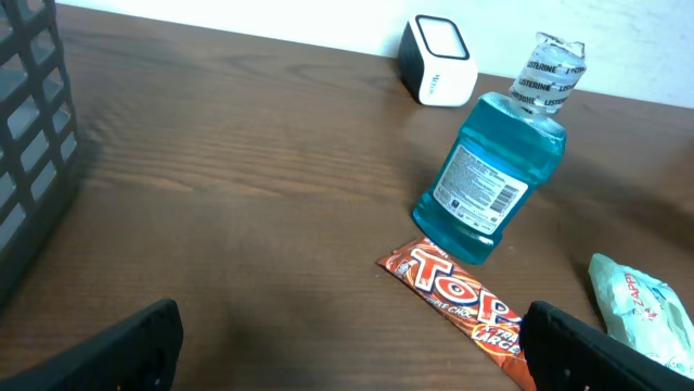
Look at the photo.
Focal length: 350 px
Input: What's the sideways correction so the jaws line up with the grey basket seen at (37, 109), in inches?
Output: Roughly 6.8 in left for the grey basket seen at (37, 109).
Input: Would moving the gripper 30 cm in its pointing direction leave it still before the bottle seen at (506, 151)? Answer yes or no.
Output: no
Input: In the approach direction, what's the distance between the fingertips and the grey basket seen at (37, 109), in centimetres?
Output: 12.3 cm or so.
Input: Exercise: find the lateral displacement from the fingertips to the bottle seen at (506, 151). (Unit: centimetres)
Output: Approximately 10.9 cm right.
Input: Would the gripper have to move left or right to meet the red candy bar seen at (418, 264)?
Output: Looks like right.
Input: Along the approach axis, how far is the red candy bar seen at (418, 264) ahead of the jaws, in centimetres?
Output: 15.1 cm or so.
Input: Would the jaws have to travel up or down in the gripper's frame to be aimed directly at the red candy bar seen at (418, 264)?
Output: To aim directly at the red candy bar seen at (418, 264), the end effector must shift, in its own frame, down.
